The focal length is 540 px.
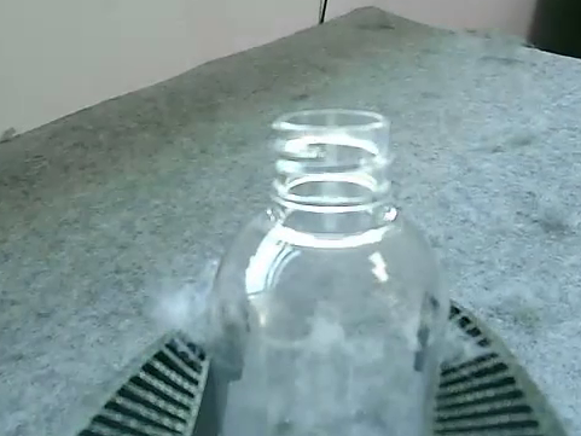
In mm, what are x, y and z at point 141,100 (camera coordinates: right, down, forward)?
(-134, -106, 491)

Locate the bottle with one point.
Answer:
[323, 327]

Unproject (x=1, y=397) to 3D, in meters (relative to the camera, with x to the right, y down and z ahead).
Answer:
(-0.132, 0.082, 0.245)

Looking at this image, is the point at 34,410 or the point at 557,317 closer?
the point at 34,410

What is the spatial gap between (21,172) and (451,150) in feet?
1.06

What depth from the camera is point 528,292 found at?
29.6 cm

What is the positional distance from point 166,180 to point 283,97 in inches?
6.22

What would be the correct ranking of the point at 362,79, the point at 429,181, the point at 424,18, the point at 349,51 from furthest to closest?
the point at 424,18, the point at 349,51, the point at 362,79, the point at 429,181

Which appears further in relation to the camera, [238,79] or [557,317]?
[238,79]

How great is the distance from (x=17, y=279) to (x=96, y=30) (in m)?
0.25

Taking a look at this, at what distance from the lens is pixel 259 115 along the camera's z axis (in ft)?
1.54

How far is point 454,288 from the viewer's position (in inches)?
11.78

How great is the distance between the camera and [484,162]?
1.329ft

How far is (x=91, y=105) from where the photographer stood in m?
0.48

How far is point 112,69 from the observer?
0.49m

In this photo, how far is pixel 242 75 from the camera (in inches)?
21.10

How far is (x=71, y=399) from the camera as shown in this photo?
24.4cm

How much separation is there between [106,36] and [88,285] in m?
0.26
